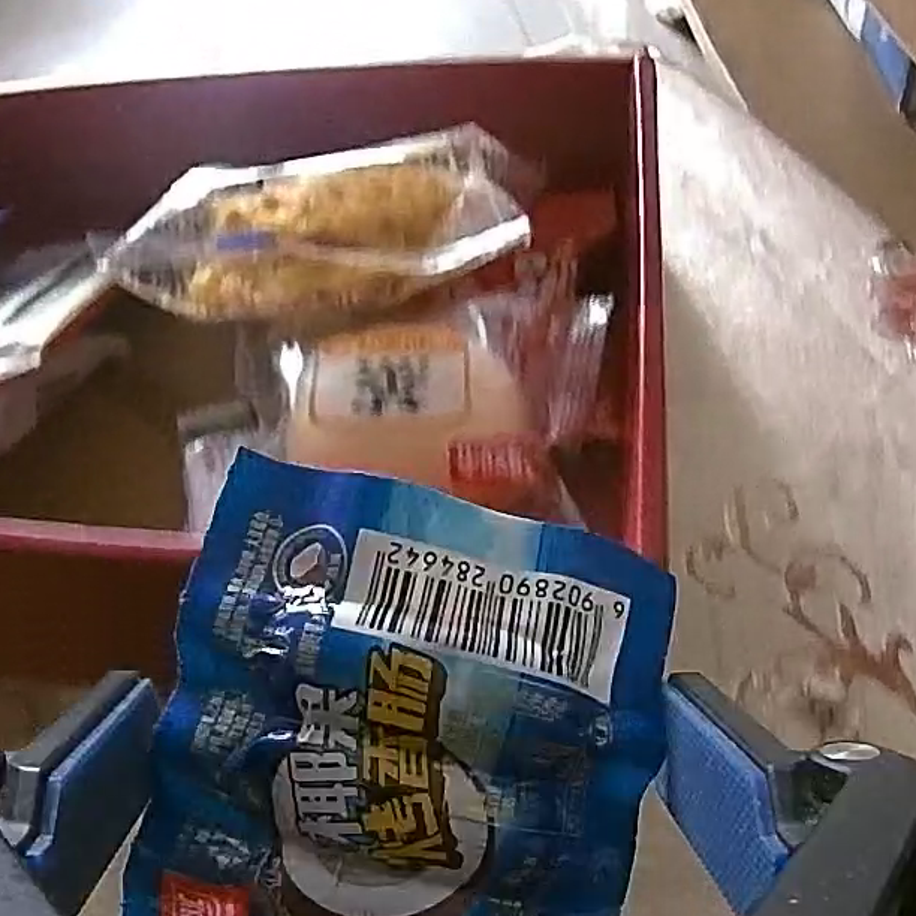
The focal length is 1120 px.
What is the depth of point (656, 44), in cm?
95.2
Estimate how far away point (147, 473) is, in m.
0.308
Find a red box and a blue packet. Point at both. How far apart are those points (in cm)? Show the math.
Red box: at (12, 596), depth ~ 23.5 cm
Blue packet: at (412, 731), depth ~ 12.1 cm
Offset across the image ~ 8.9 cm
Depth offset = 23.5 - 12.1 = 11.4 cm
Total distance = sqrt(offset across the image**2 + depth offset**2) = sqrt(8.9**2 + 11.4**2) = 14.5 cm
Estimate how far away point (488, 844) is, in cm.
11.9
